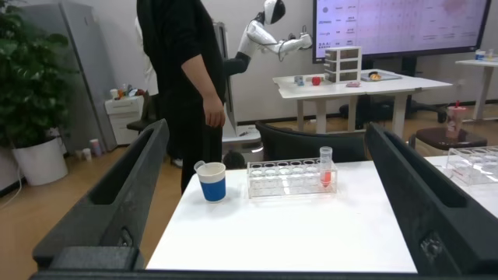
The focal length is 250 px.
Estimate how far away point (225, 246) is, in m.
0.527
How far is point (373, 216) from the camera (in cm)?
56.8
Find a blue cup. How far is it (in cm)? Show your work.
Position in the image: (212, 170)
Opposite edges: (209, 163), (211, 201)
Apparent span = sqrt((211 - 209)^2 + (201 - 163)^2) = 38 px
True span: about 10.3 cm
Distance from the camera = focal length * true span / apparent span = 250 * 10.3 / 38 = 67.8 cm
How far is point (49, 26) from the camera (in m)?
2.682
